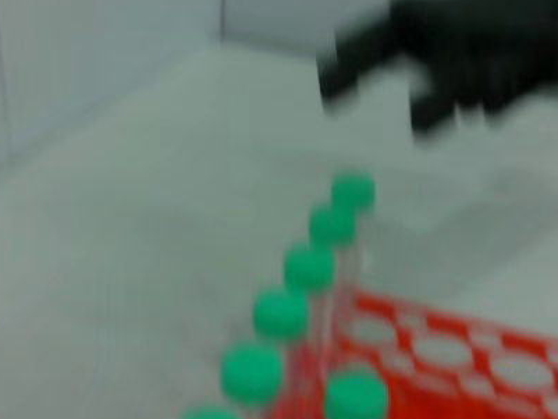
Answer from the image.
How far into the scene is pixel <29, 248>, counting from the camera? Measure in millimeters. Approx. 522 mm
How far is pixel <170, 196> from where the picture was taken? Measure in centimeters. Approx. 59.9 cm
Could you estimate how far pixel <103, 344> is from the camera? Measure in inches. Approx. 17.6 in
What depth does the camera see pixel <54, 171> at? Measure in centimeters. Approx. 61.4 cm
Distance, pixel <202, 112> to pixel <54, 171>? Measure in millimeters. Approx. 167 mm
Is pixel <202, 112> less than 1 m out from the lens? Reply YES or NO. YES
